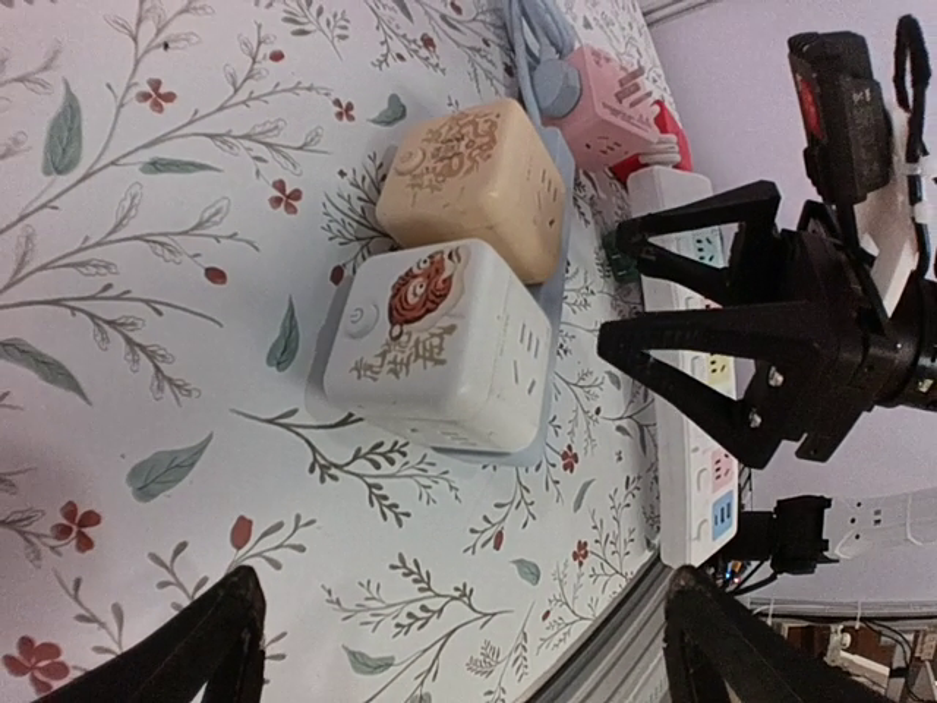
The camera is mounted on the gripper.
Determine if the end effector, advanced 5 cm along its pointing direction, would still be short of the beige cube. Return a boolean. True
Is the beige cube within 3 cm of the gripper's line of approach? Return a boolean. False
